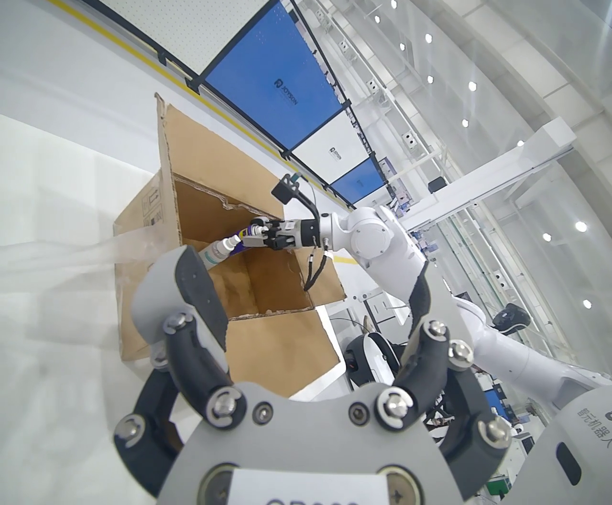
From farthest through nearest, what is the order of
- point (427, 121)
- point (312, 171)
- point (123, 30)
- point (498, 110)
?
1. point (427, 121)
2. point (498, 110)
3. point (312, 171)
4. point (123, 30)

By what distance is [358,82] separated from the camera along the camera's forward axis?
5.55 metres

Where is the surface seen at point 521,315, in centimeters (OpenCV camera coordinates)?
(152.5, 45.7, 156.0)

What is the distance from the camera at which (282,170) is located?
2932mm

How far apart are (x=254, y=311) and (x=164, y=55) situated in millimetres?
2314

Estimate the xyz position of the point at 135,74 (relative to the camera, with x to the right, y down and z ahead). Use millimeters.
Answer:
(-1182, -1203, 1436)

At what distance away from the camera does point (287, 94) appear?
7.895ft

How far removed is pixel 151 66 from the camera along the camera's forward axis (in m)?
1.61

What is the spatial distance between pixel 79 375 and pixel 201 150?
1.235 ft

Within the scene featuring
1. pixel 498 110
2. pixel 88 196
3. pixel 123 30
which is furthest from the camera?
pixel 498 110

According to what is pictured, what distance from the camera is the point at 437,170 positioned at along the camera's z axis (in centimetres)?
579.2

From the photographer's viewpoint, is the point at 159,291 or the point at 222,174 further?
the point at 222,174

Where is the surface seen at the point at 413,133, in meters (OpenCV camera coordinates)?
(2.698, -3.110, 5.823)

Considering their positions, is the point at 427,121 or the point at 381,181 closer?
the point at 381,181

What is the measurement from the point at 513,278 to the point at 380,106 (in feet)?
18.28

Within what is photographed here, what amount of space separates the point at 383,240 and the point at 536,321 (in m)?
7.59

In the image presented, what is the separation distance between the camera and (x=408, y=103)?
607.9 centimetres

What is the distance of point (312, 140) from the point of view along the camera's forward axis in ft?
10.33

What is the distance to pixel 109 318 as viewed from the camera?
330 mm

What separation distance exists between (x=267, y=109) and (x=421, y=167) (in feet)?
16.08

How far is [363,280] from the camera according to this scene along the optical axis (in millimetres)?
3632

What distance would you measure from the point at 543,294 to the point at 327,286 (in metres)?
7.42

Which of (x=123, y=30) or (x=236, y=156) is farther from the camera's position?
(x=123, y=30)
